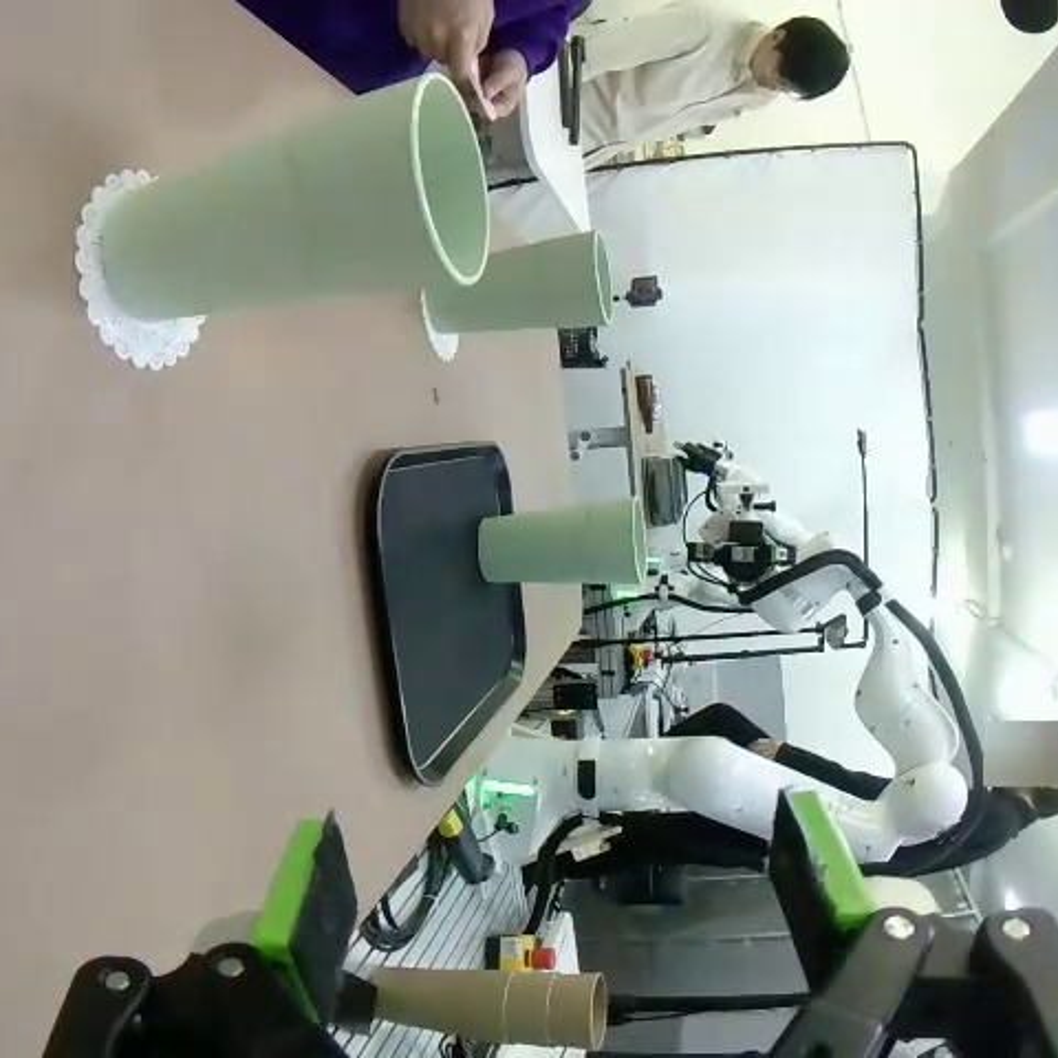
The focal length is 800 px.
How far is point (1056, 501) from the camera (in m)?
3.040
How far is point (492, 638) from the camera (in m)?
0.808
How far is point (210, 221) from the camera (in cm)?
27.2
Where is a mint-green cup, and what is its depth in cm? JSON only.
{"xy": [364, 199], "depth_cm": 25.5}
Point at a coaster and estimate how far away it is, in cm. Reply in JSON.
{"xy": [153, 347], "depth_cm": 32.9}
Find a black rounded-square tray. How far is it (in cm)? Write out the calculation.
Location: (452, 638)
Edge pixels: (433, 449), (463, 752)
Size in pixels = √((463 − 433)² + (752 − 449)²) = 304 px
Physical size ≈ 26.2 cm
Distance from the camera = focal length × physical size / size in pixels = 800 × 26.2 / 304 = 68.9 cm
